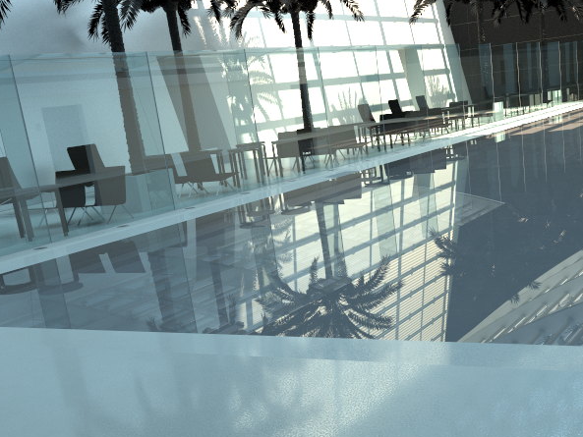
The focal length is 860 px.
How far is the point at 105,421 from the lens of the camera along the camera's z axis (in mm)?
4845

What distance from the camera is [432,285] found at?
732cm

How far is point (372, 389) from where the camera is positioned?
475cm

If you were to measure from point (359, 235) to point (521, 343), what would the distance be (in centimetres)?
521

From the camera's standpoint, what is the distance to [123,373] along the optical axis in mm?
5765

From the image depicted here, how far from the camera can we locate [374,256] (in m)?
8.97

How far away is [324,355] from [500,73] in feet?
85.9

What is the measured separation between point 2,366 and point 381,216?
647cm

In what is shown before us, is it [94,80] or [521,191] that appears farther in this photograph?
[94,80]

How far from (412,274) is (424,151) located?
1481cm

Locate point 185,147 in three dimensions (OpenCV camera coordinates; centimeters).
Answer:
(-186, -121, 1584)

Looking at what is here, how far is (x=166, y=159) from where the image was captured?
50.5 feet

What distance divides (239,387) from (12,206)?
8.37 m

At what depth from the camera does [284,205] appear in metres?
14.5

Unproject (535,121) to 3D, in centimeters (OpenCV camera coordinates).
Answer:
(839, -334, 2979)

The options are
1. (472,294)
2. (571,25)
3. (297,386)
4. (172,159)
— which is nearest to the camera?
(297,386)

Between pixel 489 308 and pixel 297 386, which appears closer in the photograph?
pixel 297 386

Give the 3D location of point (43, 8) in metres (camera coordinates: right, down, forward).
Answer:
(-5.95, -4.98, 22.58)

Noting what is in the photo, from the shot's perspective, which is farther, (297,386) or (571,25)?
(571,25)

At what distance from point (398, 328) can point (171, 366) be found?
1.62m

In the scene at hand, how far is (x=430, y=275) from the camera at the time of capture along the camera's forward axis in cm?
771

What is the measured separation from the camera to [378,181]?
650 inches

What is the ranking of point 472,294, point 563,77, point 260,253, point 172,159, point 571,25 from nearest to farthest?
point 472,294 < point 260,253 < point 172,159 < point 563,77 < point 571,25
